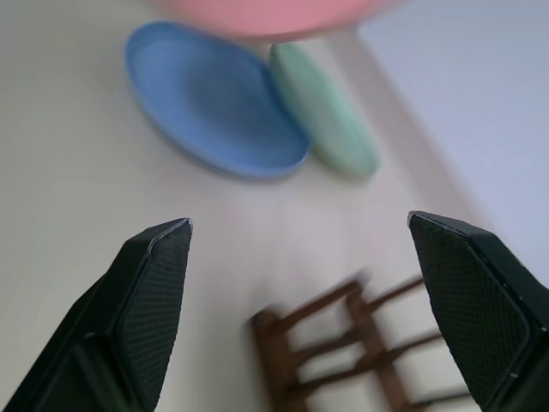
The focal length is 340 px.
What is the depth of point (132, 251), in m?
0.071
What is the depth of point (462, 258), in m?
0.073
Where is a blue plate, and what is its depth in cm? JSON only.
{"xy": [197, 69], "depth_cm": 34.1}
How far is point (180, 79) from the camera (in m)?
0.315
